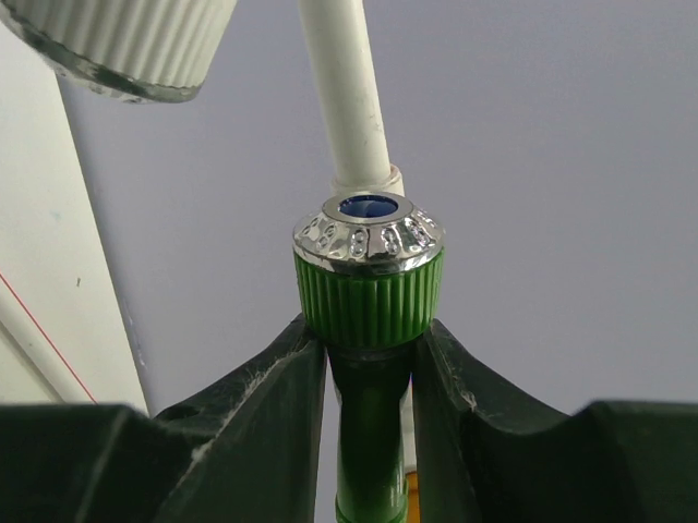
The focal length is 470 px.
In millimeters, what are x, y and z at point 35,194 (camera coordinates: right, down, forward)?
(-360, -77, 559)

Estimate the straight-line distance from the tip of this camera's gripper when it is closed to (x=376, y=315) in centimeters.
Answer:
4.0

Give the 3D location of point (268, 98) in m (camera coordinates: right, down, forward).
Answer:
(-0.108, -0.222, 0.645)

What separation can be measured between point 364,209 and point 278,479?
0.063 metres

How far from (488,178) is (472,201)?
36 millimetres

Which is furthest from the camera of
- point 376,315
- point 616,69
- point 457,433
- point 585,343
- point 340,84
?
point 585,343

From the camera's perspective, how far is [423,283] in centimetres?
11.0

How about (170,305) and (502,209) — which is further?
(170,305)

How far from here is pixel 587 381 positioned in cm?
65.4

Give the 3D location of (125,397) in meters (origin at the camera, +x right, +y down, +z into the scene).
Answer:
(-0.301, 0.184, 0.654)

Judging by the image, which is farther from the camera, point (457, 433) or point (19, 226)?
point (19, 226)

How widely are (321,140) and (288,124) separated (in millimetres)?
49

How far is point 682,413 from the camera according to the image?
0.105 feet

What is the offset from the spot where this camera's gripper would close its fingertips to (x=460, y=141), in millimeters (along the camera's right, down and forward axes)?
(143, -179, 470)

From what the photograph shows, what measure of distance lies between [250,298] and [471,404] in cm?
63.4

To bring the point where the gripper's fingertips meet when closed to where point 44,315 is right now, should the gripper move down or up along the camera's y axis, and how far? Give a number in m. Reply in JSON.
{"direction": "down", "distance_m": 0.041}

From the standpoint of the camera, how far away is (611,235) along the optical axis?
61.9cm

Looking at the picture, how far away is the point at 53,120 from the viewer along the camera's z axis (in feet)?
2.029

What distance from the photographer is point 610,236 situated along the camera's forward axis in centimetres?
62.0

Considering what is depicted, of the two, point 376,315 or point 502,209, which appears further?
point 502,209

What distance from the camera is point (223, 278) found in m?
0.684

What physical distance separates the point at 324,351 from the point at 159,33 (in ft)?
0.268

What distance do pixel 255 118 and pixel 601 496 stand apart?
2.187ft

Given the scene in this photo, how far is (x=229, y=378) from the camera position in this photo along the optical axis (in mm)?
88

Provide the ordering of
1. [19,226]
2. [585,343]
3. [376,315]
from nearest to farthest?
[376,315], [19,226], [585,343]

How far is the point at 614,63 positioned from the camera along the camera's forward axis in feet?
1.926

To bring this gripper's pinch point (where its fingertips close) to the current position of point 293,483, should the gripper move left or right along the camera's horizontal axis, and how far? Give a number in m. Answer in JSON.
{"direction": "left", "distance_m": 0.018}
